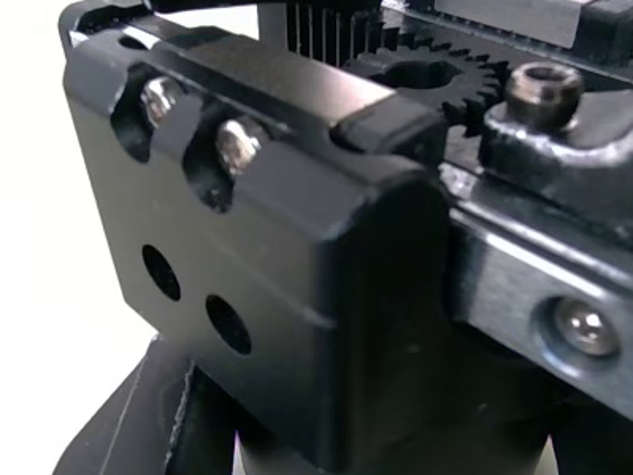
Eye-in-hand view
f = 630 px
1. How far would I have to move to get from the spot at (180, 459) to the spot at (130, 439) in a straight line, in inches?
0.2
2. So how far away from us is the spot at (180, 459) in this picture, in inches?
2.4
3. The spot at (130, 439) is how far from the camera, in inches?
2.5
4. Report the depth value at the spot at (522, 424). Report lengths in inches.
2.8
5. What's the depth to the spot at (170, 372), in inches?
2.7
